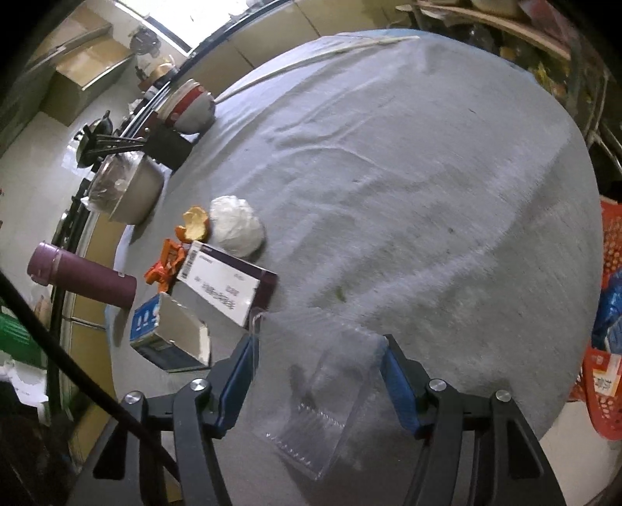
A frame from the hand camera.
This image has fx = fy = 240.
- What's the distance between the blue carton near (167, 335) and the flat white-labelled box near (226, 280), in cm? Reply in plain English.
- In the real scene, the blue carton near (167, 335) and the flat white-labelled box near (226, 280) are separated by 7.0cm, point to point.
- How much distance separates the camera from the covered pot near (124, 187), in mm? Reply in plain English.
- The distance from the camera to the covered pot near (124, 187) is 340mm.
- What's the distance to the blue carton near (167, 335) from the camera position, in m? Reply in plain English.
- From the viewpoint of this photo, the blue carton near (167, 335) is 0.168m away.
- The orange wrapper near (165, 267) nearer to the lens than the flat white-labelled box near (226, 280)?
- Nope.
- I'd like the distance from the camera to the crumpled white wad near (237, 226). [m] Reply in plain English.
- The camera is separated from the crumpled white wad near (237, 226) by 0.179m.
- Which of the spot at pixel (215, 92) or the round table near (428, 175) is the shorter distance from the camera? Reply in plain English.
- Of the spot at pixel (215, 92) and the round table near (428, 175), the one in front from the camera's view is the round table near (428, 175).
